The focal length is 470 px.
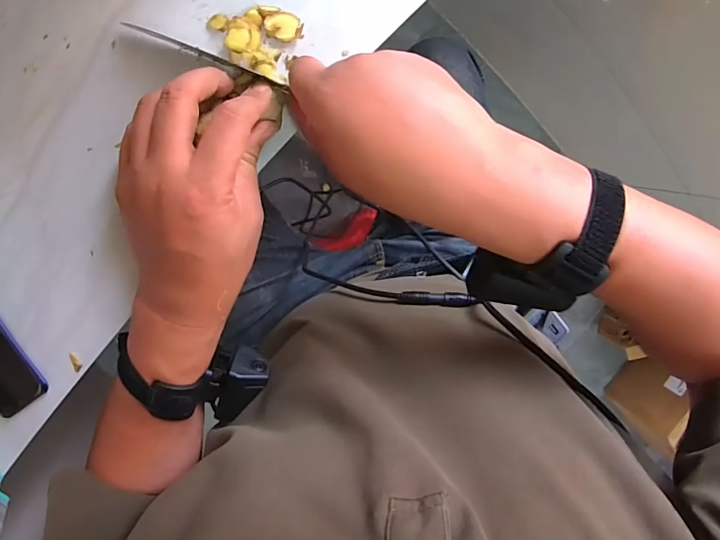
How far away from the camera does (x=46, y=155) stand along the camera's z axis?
274mm

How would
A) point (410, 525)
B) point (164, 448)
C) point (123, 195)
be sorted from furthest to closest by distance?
1. point (164, 448)
2. point (123, 195)
3. point (410, 525)

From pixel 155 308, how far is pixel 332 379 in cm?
12.3

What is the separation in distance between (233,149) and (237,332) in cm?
32.8

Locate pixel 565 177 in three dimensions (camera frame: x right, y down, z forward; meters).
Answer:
(0.106, -0.044, 0.220)

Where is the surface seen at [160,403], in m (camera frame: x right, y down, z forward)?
(-0.135, 0.097, 0.296)

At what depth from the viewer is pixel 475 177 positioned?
0.22 metres

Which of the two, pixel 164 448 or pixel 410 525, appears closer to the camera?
pixel 410 525

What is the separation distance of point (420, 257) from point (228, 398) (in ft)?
1.00

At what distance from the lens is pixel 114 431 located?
0.31 meters

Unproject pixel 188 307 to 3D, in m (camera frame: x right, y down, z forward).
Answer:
(-0.101, 0.024, 0.265)

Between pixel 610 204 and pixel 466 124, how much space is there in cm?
8.7

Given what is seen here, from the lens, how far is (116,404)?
0.31 m

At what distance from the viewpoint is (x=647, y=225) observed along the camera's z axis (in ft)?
0.69

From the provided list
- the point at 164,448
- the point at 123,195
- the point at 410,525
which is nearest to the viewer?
the point at 410,525

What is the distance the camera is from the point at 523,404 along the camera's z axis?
26.0 centimetres

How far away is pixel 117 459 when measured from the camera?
0.31 metres

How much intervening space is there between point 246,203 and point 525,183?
0.16 meters

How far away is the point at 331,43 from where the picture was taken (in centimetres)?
29.2

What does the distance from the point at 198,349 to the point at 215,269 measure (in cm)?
6.4

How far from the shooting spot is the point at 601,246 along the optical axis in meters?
0.21
